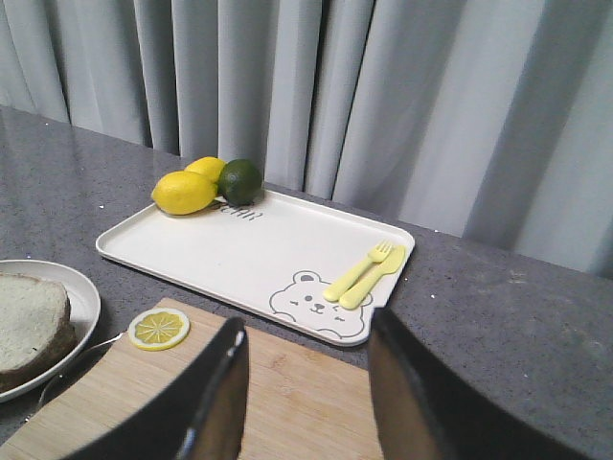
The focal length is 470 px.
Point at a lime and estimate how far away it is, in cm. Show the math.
Position in the image: (239, 182)
Opposite edges: (224, 197), (255, 166)
Size in pixels = sqrt((255 - 224)^2 + (197 - 166)^2) = 44 px
True size: about 6.9 cm
Depth = focal length * true size / size in pixels = 470 * 6.9 / 44 = 73.7 cm
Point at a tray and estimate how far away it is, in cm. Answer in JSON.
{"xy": [266, 258], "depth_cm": 62.5}
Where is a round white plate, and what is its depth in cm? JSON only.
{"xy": [83, 296], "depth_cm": 50.9}
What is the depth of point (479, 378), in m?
0.481
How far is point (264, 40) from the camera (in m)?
0.765
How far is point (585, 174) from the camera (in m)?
0.649
